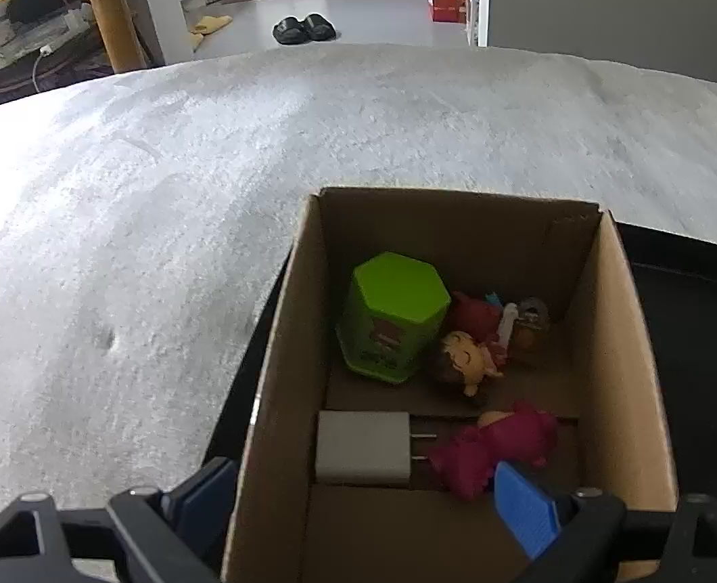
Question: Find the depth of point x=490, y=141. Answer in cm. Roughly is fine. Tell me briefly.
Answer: Close to 47 cm.

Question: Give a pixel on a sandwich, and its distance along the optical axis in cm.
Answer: I'd need a view that shows the sandwich, and this one doesn't.

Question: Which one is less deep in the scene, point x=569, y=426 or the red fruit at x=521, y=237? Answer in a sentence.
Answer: I don't see a red fruit.

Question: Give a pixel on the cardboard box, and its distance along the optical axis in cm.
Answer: x=625, y=369, 19 cm

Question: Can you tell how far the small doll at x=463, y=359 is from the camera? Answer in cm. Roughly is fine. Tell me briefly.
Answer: Somewhere near 25 cm.

